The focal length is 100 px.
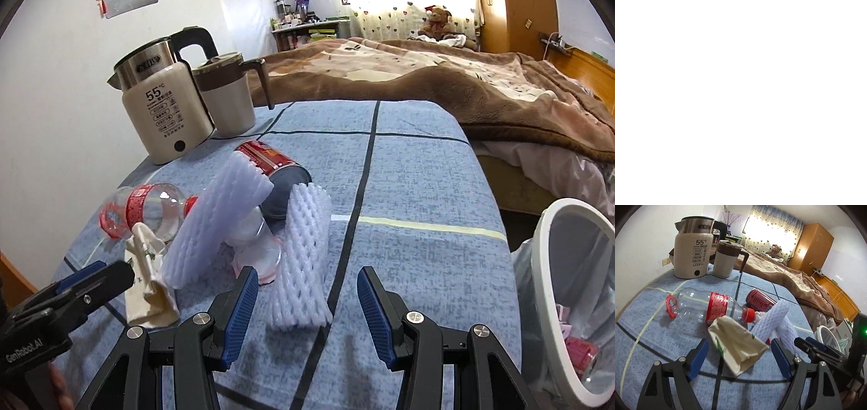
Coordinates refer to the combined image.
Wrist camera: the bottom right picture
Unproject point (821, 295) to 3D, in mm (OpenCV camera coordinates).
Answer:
(1177, -262, 993)

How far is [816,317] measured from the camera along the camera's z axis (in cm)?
61.6

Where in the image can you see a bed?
[788,276]

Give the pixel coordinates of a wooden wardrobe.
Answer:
(815, 242)

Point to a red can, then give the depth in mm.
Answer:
[760,301], 227 mm

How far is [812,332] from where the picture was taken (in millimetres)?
270

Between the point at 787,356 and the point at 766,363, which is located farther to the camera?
the point at 766,363

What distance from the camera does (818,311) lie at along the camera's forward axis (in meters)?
0.606

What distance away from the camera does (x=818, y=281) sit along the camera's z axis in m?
1.439

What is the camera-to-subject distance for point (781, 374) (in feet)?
0.472

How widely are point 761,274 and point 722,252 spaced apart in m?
0.360

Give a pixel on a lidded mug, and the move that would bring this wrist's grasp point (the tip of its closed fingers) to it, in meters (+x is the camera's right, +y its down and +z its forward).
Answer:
(727, 258), offset (-0.042, -0.219, 0.157)

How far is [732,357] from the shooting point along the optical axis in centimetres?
13.1

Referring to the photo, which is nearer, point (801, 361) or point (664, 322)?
point (801, 361)

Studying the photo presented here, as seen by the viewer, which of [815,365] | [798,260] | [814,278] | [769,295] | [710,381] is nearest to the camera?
[815,365]

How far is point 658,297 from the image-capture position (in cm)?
17.9

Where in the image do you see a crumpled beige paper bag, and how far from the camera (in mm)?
(738,344), 140 mm

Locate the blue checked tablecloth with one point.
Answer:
[654,339]

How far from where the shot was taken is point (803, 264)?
5.100ft

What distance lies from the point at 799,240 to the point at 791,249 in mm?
393

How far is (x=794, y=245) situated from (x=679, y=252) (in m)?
2.802

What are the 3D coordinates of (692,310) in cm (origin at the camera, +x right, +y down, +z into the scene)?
(-10.2, -0.6, 19.0)

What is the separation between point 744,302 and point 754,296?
0.128 feet
